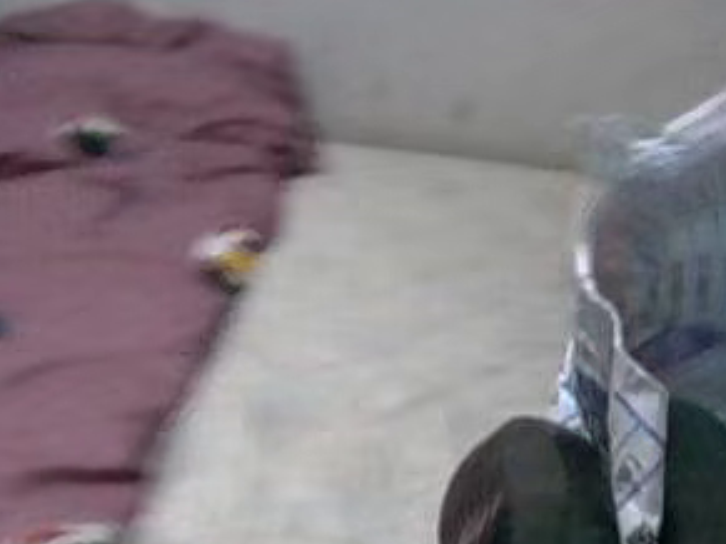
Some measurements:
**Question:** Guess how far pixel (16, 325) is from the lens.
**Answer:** 86.6 cm.

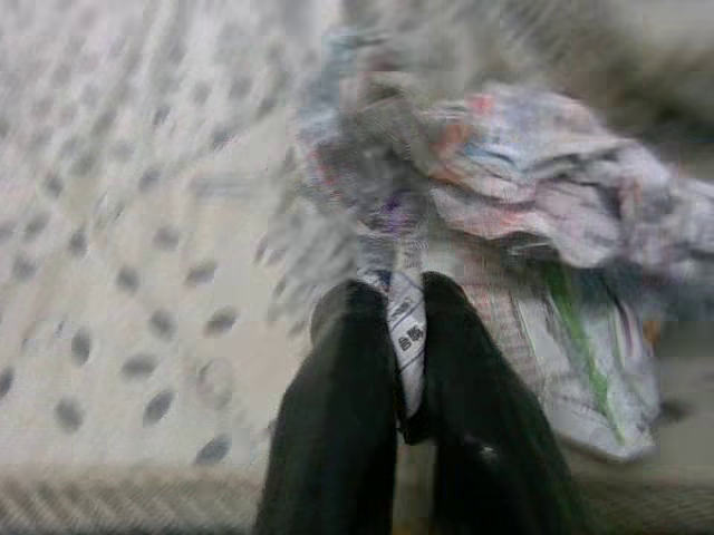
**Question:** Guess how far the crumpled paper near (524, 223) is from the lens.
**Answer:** 10.0 cm.

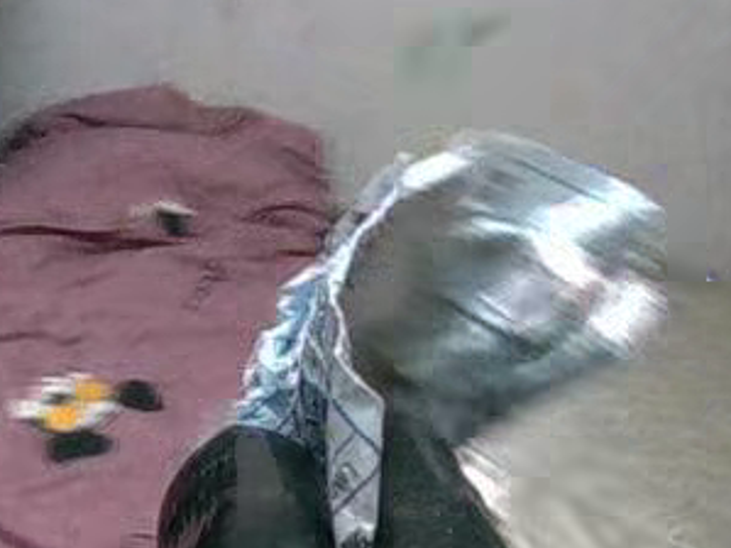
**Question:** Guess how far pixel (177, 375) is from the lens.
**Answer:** 88.4 cm.

